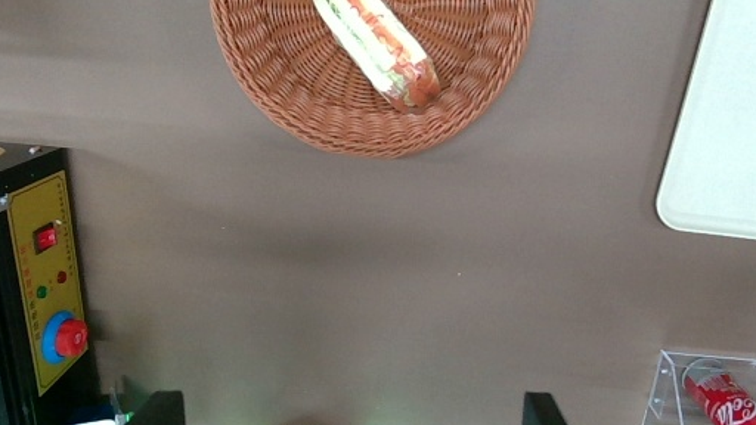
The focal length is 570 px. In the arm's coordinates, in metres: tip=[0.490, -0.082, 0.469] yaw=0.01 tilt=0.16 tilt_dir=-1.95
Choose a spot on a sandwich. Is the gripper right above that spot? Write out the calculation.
Sandwich: pixel (375, 36)
Going straight down, the gripper lands at: (411, 139)
Offset right in the picture: about -0.028 m
Offset up in the picture: about 0.096 m
Picture right, in the arm's axes = (cos(yaw), sin(yaw)) = (cos(0.01), sin(0.01)) = (1.000, 0.010)
Picture up, in the arm's axes = (-sin(yaw), cos(yaw)) = (-0.010, 1.000)
Move = offset right * picture right + offset up * picture up = -0.028 * (1.000, 0.010) + 0.096 * (-0.010, 1.000) = (-0.029, 0.096) m
New position = tip + move = (0.490, -0.082) + (-0.029, 0.096) = (0.461, 0.014) m
Distance to move = sqrt((-0.029)^2 + 0.096^2) = 0.100 m
Lined up (within 0.02 m)? 0.100 >= 0.02, so no
